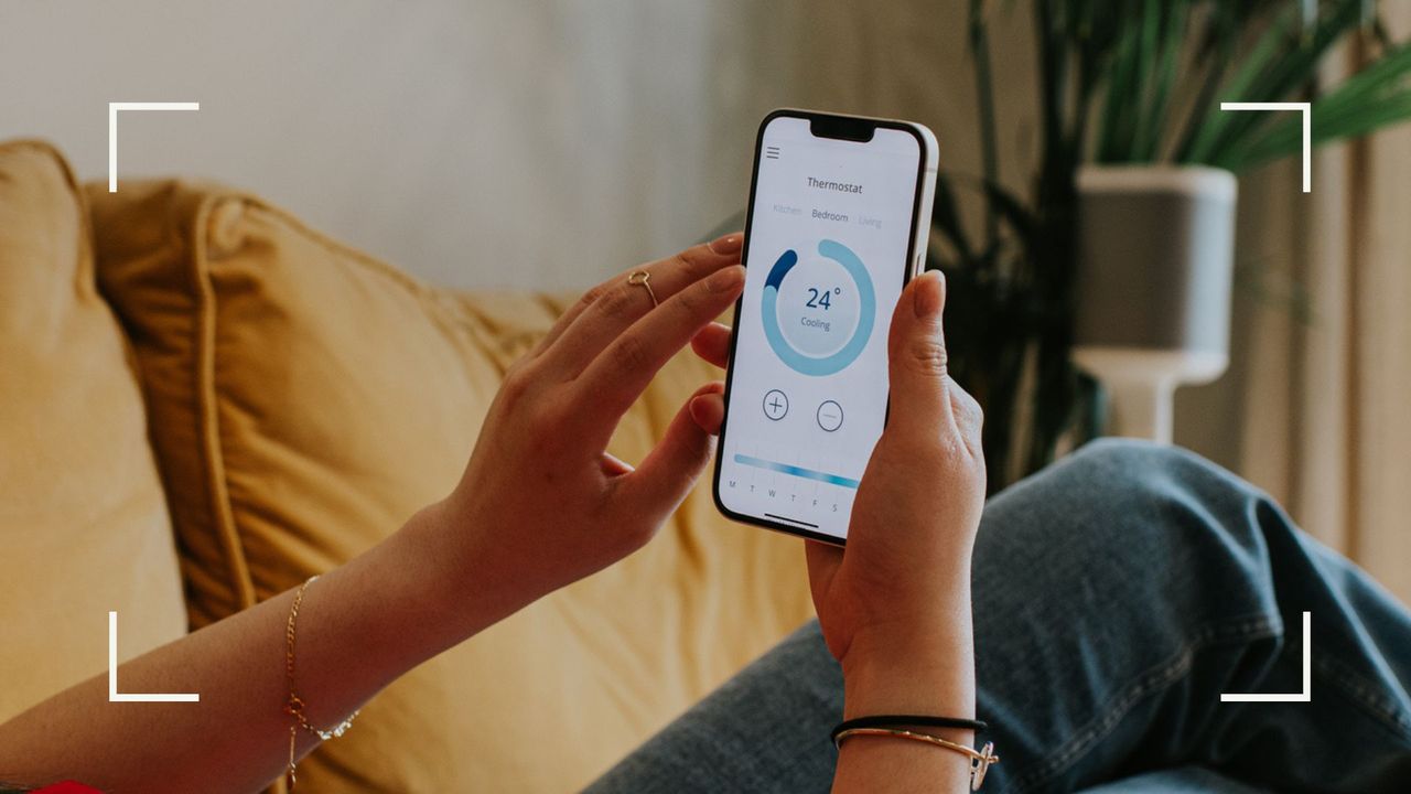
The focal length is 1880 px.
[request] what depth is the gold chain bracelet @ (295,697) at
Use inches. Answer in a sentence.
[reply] The depth of the gold chain bracelet @ (295,697) is 26.4 in.
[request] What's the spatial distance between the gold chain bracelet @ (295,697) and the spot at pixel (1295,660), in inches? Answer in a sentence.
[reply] As the crow flies, the gold chain bracelet @ (295,697) to the spot at pixel (1295,660) is 16.7 in.
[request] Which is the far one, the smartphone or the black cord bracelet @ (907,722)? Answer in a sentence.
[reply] Between the black cord bracelet @ (907,722) and the smartphone, the one that lies farther from the camera is the smartphone.
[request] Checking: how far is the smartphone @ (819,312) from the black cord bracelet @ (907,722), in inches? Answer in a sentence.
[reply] Measured point to point, the smartphone @ (819,312) and the black cord bracelet @ (907,722) are 6.5 in apart.
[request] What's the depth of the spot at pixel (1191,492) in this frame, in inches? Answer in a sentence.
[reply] In this image, the depth of the spot at pixel (1191,492) is roughly 33.7 in.
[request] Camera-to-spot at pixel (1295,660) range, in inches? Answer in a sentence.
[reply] From where the picture was taken, the spot at pixel (1295,660) is about 31.9 in away.
